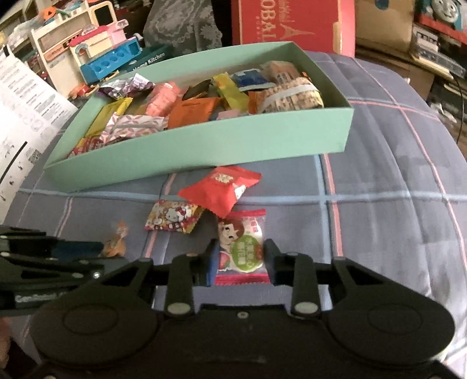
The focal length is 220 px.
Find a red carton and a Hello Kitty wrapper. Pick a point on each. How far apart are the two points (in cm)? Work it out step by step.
Red carton: at (318, 25), depth: about 41.3 cm
Hello Kitty wrapper: at (174, 216), depth: about 18.7 cm
Offset in the image plane: about 52.2 cm
Depth offset = 41.3 - 18.7 = 22.6 cm
Straight-line distance = sqrt(offset in the image plane^2 + depth offset^2) = sqrt(52.2^2 + 22.6^2) = 56.9 cm
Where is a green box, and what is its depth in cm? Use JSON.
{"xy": [295, 133], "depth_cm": 19.9}
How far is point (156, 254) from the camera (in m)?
0.180
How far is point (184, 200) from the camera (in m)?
0.209
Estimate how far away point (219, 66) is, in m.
0.349
